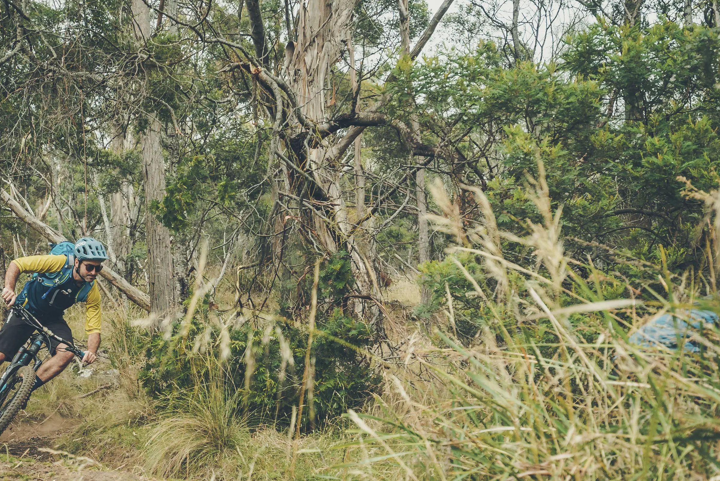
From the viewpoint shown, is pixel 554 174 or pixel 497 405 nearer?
pixel 497 405

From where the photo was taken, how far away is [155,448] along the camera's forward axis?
4687mm

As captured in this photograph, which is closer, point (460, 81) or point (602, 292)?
point (602, 292)

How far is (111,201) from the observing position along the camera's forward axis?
18.5 m

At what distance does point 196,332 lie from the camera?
224 inches

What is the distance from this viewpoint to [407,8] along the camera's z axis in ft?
46.6

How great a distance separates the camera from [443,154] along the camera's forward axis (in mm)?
6695

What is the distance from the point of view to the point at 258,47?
24.6ft

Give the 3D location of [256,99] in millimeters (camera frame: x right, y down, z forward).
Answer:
(-1053, -1427, 6141)

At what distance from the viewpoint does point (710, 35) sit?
651 cm

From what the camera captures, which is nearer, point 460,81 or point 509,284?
point 509,284

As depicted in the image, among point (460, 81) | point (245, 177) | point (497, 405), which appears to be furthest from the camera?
point (245, 177)

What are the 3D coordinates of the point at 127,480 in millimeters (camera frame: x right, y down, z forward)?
(-1425, 1473, 3587)

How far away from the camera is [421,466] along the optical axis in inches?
108

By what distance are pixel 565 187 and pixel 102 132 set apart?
519 cm

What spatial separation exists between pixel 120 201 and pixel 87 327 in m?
12.6

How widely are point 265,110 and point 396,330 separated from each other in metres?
2.76

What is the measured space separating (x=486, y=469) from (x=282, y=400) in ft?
12.1

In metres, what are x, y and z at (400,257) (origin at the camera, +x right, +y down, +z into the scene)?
(0.41, 0.18, 6.34)

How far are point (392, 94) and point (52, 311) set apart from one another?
415 cm

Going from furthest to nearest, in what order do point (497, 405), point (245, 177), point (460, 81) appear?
point (245, 177) → point (460, 81) → point (497, 405)

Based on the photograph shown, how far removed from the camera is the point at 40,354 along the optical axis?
751cm

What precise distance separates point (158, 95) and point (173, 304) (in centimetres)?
328
